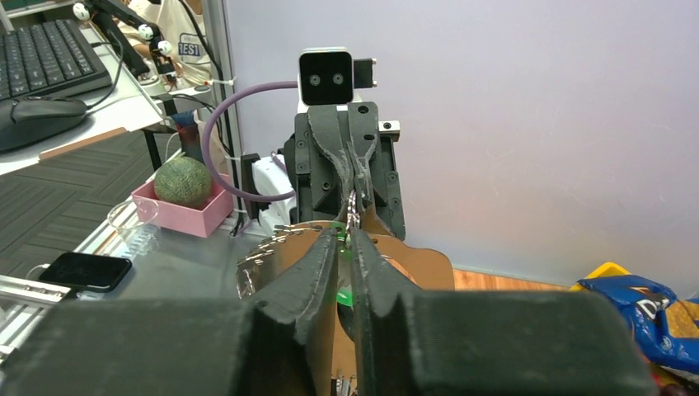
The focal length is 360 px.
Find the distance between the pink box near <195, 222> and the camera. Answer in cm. It's about 73.5 cm away.
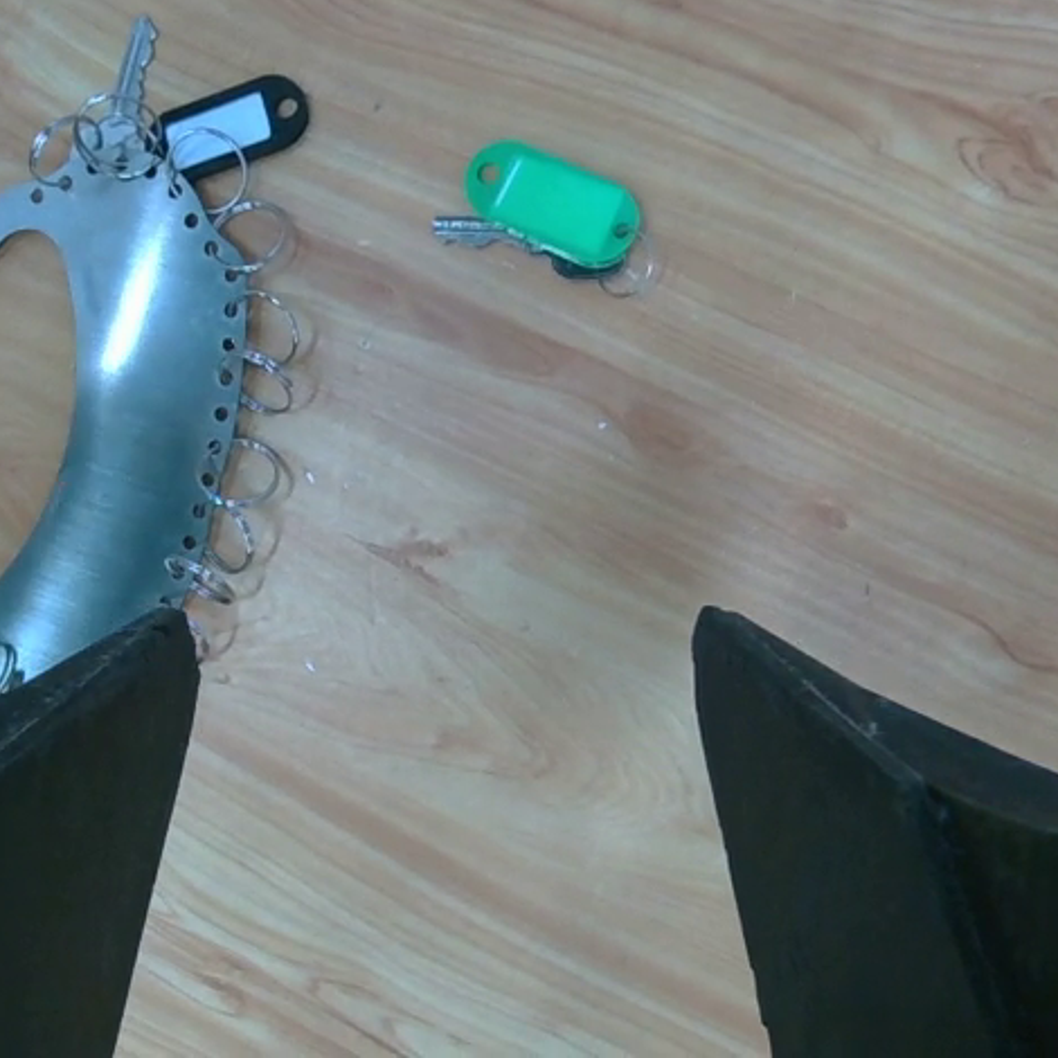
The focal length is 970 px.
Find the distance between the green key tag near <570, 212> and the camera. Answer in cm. It's about 25.2 cm away.
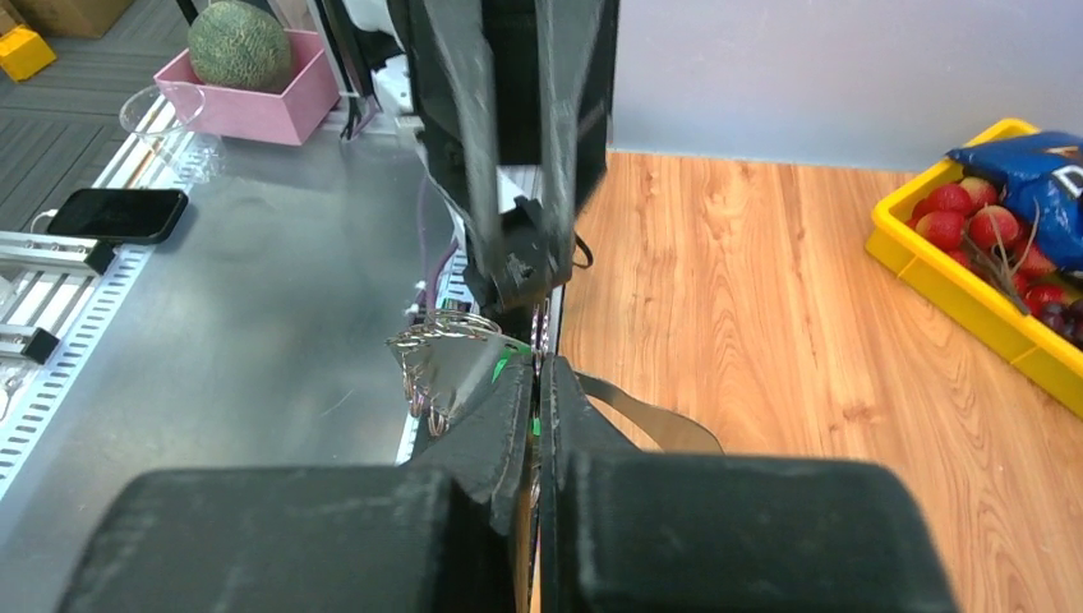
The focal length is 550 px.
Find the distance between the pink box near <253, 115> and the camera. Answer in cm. It's about 65.7 cm away.
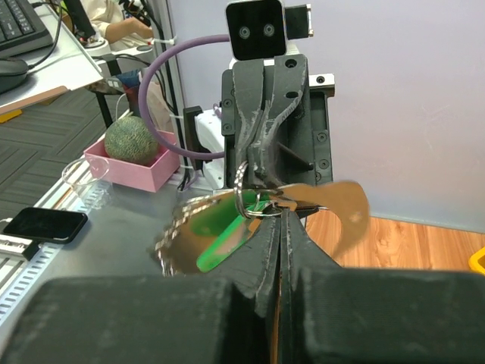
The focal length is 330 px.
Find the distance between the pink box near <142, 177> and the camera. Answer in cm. It's about 72.2 cm away.
